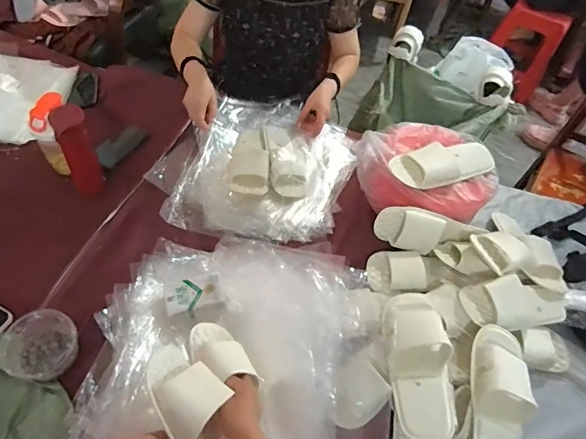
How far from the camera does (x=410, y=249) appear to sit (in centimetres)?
91.5

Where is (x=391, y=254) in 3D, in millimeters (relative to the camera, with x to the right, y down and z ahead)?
(216, 78, 902)

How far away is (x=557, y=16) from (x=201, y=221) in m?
2.01

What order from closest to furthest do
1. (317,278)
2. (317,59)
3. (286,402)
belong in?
(286,402), (317,278), (317,59)

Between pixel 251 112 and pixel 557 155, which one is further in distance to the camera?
pixel 557 155

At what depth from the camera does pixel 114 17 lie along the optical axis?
59.84 inches

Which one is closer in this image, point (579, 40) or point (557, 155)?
point (557, 155)

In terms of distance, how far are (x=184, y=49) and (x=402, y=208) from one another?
72.5cm

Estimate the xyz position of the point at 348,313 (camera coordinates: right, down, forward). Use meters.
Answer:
(0.103, 0.174, 0.754)

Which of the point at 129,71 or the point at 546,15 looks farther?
the point at 546,15

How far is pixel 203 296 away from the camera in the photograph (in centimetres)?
73.7

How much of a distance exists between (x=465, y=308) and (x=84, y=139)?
2.715 ft

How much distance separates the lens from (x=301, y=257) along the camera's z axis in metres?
0.80

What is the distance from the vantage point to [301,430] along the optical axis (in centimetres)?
64.1

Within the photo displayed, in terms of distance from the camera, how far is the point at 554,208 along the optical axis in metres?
1.05

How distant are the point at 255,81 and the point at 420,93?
58.1 centimetres

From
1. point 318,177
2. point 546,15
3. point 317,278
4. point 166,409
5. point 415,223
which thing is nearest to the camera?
point 166,409

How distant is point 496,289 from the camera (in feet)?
2.65

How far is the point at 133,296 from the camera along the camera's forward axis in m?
0.73

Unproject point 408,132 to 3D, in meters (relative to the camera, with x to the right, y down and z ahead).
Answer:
(0.281, -0.215, 1.007)

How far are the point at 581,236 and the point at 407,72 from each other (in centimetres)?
74.1

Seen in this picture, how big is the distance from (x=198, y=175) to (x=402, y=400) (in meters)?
0.64

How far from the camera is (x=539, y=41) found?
2.13m
